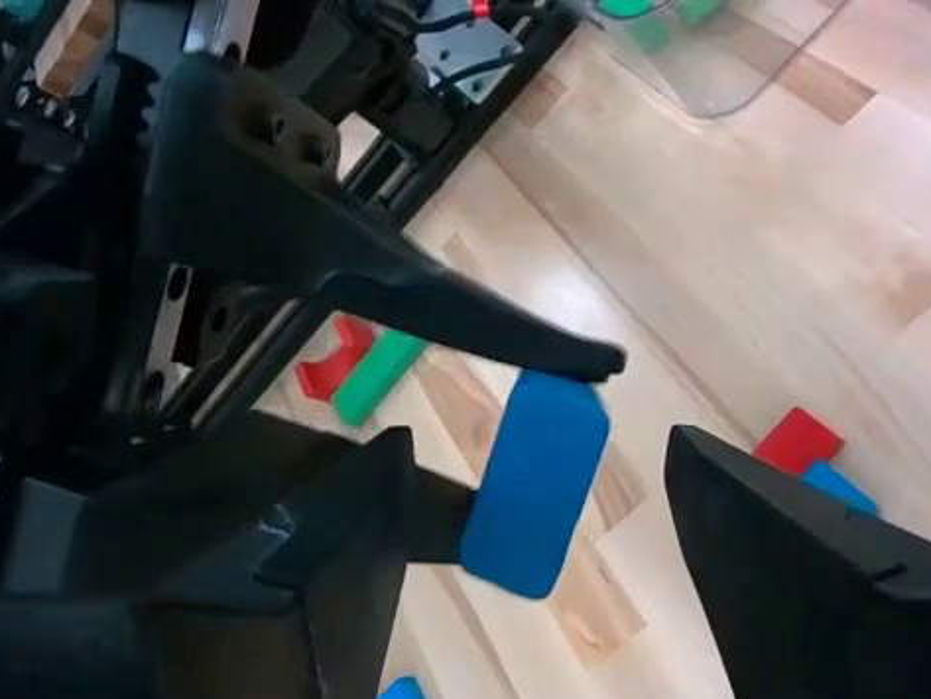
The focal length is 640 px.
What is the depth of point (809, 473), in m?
0.269
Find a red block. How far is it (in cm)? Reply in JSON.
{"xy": [802, 444], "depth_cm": 28.6}
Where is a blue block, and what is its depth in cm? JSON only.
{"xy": [552, 430], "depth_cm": 9.5}
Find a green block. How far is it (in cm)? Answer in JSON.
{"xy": [390, 357], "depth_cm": 45.3}
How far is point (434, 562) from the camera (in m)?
0.110
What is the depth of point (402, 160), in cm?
51.7
